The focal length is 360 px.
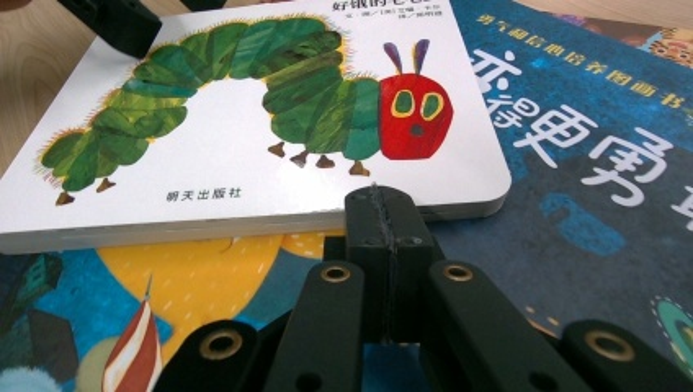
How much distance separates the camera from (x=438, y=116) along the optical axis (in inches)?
4.35

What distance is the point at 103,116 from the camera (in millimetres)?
137

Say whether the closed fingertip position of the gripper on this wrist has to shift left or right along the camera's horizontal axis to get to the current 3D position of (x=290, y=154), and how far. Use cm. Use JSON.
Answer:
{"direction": "left", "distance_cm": 2.6}

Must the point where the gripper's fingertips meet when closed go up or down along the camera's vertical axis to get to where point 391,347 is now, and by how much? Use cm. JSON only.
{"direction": "down", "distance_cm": 3.4}

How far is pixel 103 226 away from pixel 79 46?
0.255 meters

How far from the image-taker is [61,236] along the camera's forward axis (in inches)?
4.09

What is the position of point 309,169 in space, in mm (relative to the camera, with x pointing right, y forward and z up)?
(-10, 103, 8)

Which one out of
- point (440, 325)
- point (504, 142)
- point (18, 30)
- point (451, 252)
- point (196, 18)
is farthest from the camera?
point (18, 30)

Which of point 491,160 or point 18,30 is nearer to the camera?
point 491,160

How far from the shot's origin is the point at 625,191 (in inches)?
4.41

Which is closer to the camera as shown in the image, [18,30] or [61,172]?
[61,172]

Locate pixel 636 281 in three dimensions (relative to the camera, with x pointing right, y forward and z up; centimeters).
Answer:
(8.0, 9.7, -2.4)

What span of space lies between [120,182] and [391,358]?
9.6 centimetres

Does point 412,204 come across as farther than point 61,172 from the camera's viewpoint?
No

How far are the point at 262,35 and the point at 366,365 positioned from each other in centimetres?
14.6

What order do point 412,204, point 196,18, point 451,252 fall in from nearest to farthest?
point 412,204 < point 451,252 < point 196,18

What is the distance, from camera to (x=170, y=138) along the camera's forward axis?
12.2 cm

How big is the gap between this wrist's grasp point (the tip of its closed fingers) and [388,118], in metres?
0.032

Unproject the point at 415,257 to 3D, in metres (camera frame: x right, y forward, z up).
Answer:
(0.014, 0.070, -0.012)

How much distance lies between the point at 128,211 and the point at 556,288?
0.123 meters

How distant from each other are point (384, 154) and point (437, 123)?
20 mm

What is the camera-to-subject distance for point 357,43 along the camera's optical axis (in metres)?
0.151

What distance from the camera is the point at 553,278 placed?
0.100 m

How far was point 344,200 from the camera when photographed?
0.096 meters

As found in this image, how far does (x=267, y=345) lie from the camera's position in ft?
0.188

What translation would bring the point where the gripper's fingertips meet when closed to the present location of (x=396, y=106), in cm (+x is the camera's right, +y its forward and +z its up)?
(0.8, 0.6, 3.6)

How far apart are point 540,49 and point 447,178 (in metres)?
0.102
